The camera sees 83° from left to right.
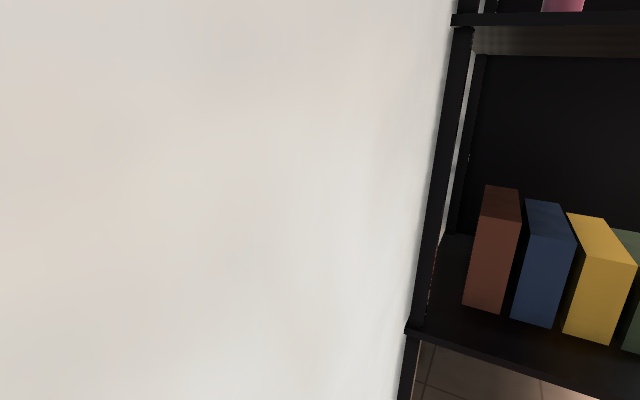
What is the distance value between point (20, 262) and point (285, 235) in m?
0.132

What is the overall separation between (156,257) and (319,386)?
247 millimetres

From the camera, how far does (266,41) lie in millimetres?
160

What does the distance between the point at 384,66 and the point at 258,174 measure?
0.648 feet

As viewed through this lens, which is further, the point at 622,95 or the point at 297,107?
the point at 622,95

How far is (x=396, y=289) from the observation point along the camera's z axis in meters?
0.593

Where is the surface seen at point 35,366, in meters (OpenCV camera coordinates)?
(-0.075, 0.044, 0.096)

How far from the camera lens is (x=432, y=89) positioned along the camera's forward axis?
0.551 metres

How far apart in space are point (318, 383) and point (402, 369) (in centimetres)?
58.6

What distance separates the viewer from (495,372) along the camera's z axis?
109.3 centimetres

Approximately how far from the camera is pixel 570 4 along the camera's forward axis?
0.689 meters

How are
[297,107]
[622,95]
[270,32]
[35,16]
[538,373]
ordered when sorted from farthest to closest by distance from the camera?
[622,95] → [538,373] → [297,107] → [270,32] → [35,16]

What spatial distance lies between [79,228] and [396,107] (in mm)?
333

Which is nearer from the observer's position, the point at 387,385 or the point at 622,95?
the point at 387,385

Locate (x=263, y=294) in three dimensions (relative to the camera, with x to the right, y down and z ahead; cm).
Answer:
(-3.1, 5.2, 19.9)

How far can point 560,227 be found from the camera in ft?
2.570

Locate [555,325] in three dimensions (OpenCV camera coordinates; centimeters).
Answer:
(52.1, 27.8, 80.7)

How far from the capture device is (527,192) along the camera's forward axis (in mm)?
1150

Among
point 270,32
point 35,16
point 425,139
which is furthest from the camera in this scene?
point 425,139

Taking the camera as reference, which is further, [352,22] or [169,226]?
[352,22]

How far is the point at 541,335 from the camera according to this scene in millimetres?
772

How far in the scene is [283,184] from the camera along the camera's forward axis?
0.197 metres

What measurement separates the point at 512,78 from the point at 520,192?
352mm
